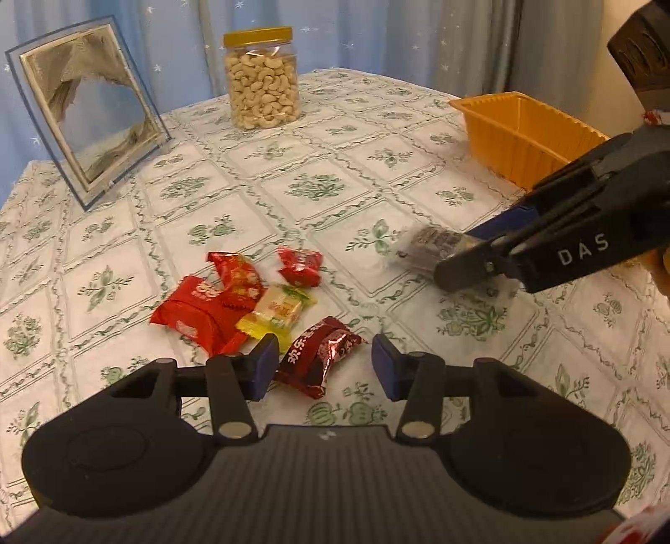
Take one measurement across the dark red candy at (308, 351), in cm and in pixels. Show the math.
Actual size: about 2.4 cm
Endpoints: (294, 341), (331, 367)
Size in the image = sqrt((331 - 294)^2 + (367 - 341)^2) = 45 px
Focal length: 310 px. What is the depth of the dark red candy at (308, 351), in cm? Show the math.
Depth = focal length * actual size / size in the image = 310 * 2.4 / 45 = 16.5 cm
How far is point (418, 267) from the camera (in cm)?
18.4
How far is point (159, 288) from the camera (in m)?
0.201
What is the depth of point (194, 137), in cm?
38.3
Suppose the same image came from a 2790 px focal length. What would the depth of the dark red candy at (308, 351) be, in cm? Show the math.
Depth = focal length * actual size / size in the image = 2790 * 2.4 / 45 = 148.8 cm
